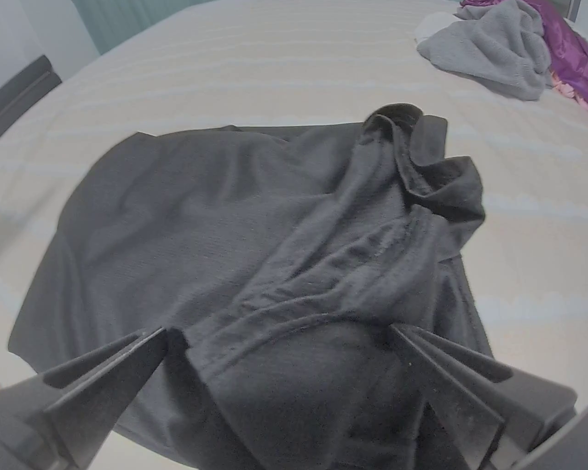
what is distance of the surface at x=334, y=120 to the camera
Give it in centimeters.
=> ~19.7cm.
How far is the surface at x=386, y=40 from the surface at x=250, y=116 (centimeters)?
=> ~29.3cm.
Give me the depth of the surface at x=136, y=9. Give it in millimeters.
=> ~1057mm.
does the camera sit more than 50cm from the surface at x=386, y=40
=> No.
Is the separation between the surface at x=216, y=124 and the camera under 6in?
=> No.
